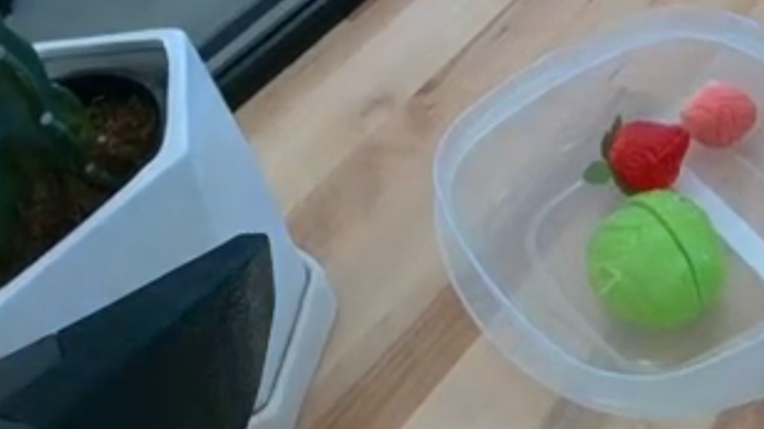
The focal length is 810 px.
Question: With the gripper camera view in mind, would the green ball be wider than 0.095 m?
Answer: nope

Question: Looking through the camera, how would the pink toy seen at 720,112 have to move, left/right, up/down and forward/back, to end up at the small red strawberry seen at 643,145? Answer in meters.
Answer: left 0.038; down 0.014; back 0.014

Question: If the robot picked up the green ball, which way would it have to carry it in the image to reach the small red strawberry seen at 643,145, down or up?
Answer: up

